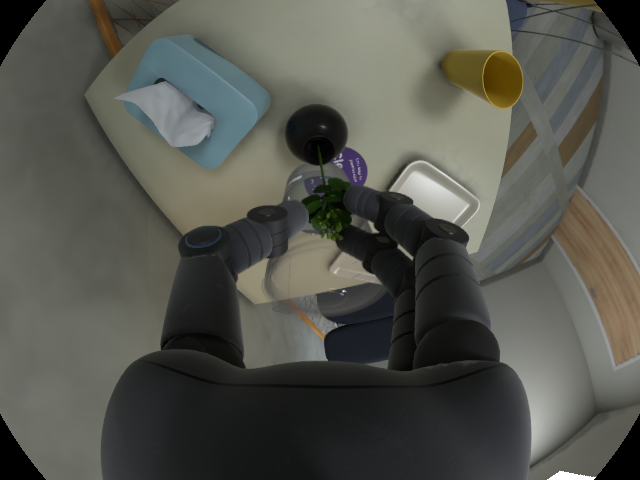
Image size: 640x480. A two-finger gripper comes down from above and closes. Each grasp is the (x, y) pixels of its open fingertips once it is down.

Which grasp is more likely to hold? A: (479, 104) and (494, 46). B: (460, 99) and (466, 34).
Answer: A

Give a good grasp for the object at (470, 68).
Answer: [[483, 107], [490, 42]]

